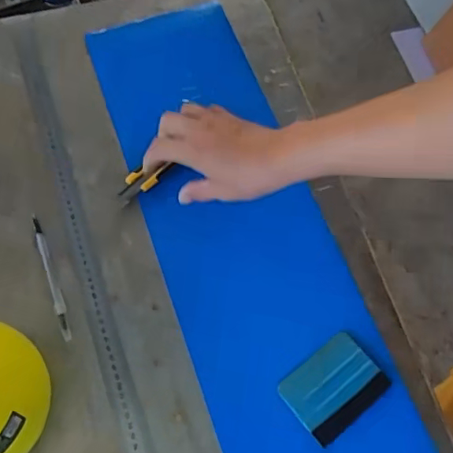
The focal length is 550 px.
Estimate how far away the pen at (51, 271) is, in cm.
60.3
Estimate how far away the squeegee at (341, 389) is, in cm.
55.7
